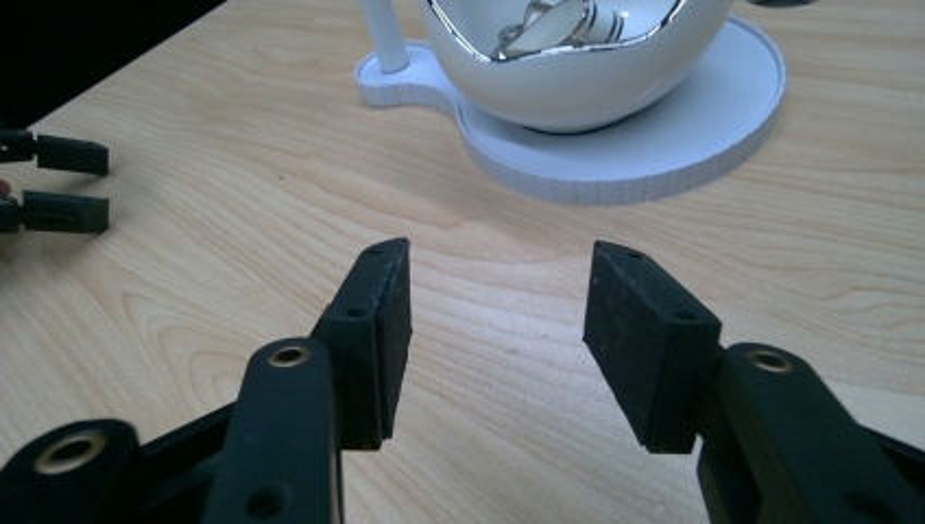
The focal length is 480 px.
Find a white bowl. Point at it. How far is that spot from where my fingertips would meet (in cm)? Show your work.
Where the fingertips would meet: at (499, 289), depth: about 11.2 cm
White bowl: at (559, 90), depth: about 18.9 cm
Ahead = object depth - fingertip depth = 18.9 - 11.2 = 7.7 cm
Right of the fingertips: about 3.0 cm
Down from the fingertips: about -7.5 cm
Straight-line distance = sqrt(ahead^2 + right^2 + down^2) = sqrt(7.7^2 + 3.0^2 + (-7.5)^2) = 11.2 cm
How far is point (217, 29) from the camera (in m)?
0.494
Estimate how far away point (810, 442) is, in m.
0.055
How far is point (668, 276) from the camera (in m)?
0.089
